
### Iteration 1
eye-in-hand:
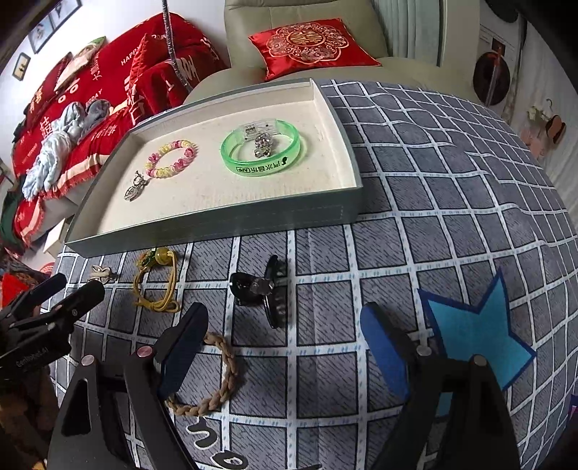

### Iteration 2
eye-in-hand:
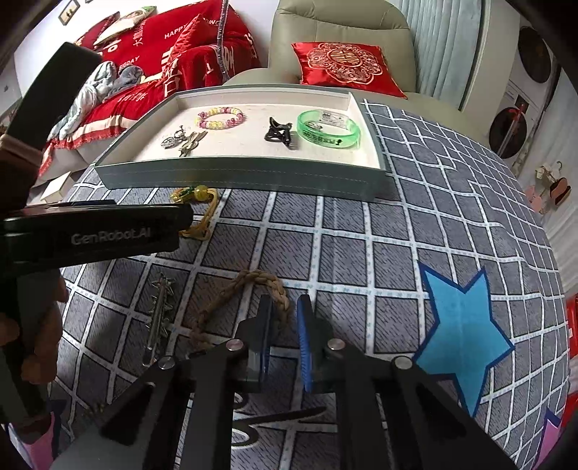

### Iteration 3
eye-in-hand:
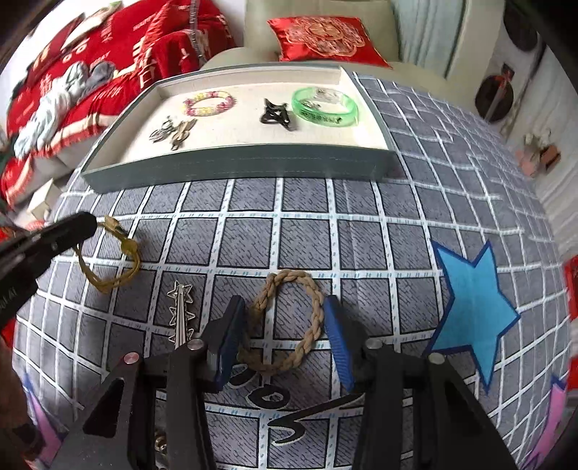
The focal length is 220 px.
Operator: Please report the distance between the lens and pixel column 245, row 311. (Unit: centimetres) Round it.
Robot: 13 cm
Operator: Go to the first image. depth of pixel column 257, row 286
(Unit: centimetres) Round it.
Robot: 12 cm
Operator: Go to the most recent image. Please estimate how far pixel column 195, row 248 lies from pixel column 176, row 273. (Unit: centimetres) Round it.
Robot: 2 cm
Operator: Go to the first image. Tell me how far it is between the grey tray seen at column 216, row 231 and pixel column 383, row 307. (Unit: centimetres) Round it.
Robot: 12 cm
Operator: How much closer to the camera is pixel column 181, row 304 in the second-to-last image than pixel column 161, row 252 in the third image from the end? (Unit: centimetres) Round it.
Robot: 2 cm
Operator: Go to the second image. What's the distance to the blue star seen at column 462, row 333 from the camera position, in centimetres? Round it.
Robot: 11 cm
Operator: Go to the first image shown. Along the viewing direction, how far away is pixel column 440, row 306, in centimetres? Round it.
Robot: 11 cm
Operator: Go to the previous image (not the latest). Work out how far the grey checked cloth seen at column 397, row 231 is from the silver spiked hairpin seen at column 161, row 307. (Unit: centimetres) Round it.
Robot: 18 cm
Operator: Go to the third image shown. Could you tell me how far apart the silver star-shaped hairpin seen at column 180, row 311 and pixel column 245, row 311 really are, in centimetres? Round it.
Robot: 4 cm
